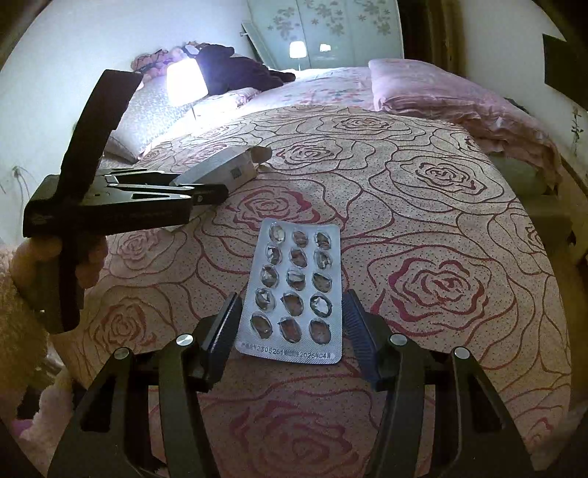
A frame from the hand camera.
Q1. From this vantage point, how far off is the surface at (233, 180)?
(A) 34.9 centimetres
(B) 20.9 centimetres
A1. (B)

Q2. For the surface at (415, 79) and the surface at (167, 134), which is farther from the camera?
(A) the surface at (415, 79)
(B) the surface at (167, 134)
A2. (B)

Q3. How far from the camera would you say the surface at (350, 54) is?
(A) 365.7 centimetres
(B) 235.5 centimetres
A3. (B)

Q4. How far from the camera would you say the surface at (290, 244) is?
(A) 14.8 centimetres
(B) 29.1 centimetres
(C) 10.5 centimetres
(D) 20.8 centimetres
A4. (A)

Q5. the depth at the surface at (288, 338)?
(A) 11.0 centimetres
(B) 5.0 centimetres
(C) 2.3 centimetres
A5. (A)

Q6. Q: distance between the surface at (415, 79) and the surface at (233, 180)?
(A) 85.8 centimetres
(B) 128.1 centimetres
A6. (A)

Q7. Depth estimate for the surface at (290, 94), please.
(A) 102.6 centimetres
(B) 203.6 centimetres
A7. (A)

